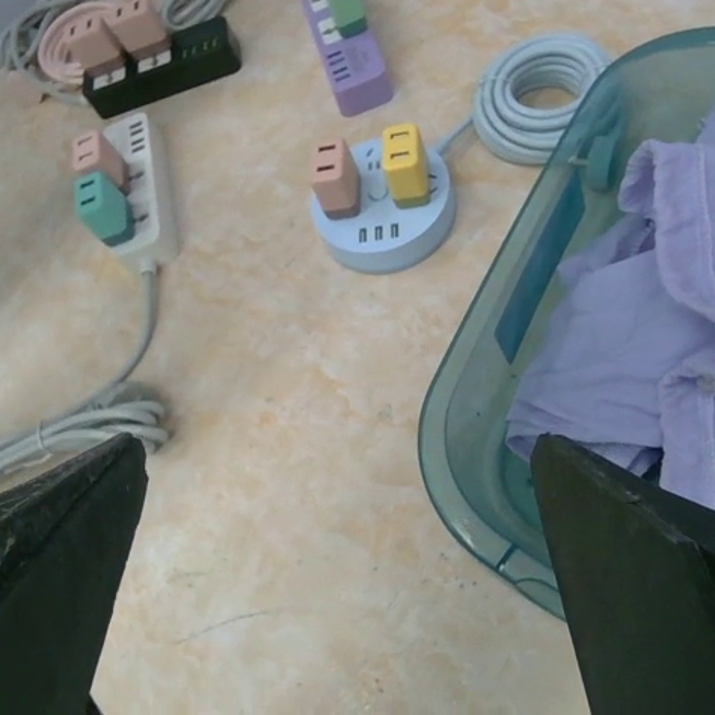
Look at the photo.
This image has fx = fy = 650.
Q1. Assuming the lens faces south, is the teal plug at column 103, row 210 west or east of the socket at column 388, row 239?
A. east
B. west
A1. A.

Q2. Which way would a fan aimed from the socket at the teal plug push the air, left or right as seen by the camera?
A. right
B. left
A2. B.

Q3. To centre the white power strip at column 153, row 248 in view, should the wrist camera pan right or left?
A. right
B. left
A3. B.

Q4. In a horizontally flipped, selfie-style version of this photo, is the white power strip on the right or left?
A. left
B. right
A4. B.

